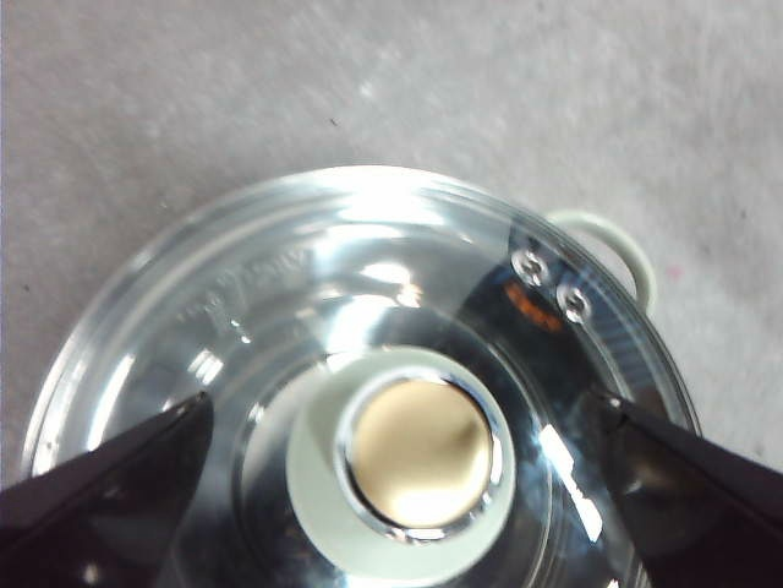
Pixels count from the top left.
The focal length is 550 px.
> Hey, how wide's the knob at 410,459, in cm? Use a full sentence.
The width across the knob at 410,459 works out to 3.9 cm.
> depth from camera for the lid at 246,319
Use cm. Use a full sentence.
From where the picture was taken, the lid at 246,319 is about 25.2 cm away.
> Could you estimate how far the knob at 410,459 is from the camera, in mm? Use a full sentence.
The distance between the lens and the knob at 410,459 is 150 mm.
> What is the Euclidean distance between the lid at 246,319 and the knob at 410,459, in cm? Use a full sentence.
A straight line from the lid at 246,319 to the knob at 410,459 would be 13.0 cm long.
